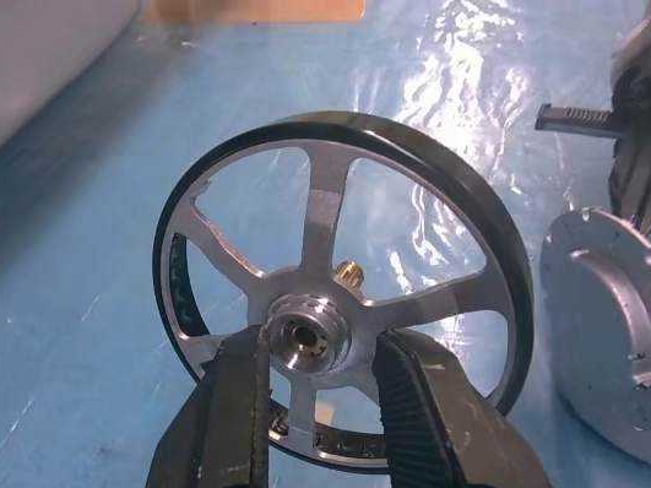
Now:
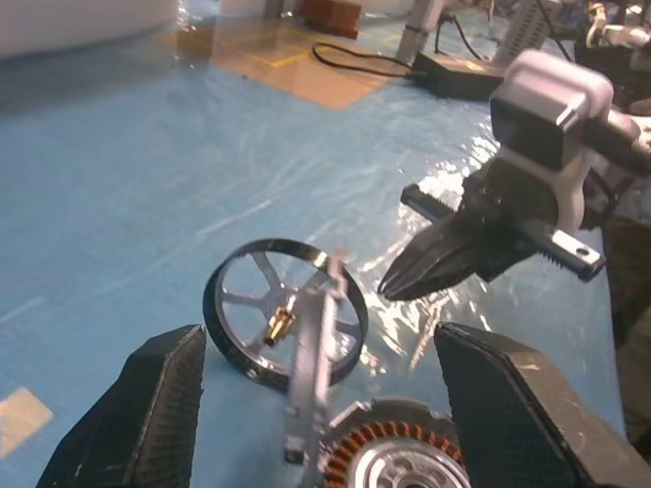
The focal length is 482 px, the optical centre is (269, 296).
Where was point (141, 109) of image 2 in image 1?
[191, 102]
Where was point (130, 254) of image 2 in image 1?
[289, 249]
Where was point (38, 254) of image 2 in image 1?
[219, 280]
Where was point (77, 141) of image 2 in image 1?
[165, 160]
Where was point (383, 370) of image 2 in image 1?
hidden
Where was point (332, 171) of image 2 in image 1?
[396, 90]
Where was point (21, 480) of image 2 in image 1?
hidden
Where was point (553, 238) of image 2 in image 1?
out of view
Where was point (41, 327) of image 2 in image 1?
hidden
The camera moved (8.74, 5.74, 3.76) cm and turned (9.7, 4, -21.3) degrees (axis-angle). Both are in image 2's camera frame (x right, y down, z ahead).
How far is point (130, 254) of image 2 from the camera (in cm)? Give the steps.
Match in image 1: (289, 249)
Lens distortion: small
With the camera's turn undone = (289, 249) rotated by (-9.7, -4, 21.3) degrees = (257, 333)
Disparity in x = 257 − 130 = 127 px
Pixels from centre = 257 − 269 = -12 px
Depth = (focal length × move right − pixels from centre × move ahead) ÷ disparity = (482 × 8.74 − (-12) × 3.76) ÷ 127 = (4212.68 − (-45.12)) ÷ 127 = 4257.8 ÷ 127 = 33.5 cm
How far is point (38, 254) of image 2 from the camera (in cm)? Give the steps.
Match in image 1: (219, 280)
Lens distortion: small
With the camera's turn undone = (219, 280) rotated by (-9.7, -4, 21.3) degrees = (179, 337)
Disparity in x = 179 − 38 = 141 px
Pixels from centre = 179 − 269 = -90 px
Depth = (focal length × move right − pixels from centre × move ahead) ÷ disparity = (482 × 8.74 − (-90) × 3.76) ÷ 141 = (4212.68 − (-338.4)) ÷ 141 = 4551.08 ÷ 141 = 32.3 cm
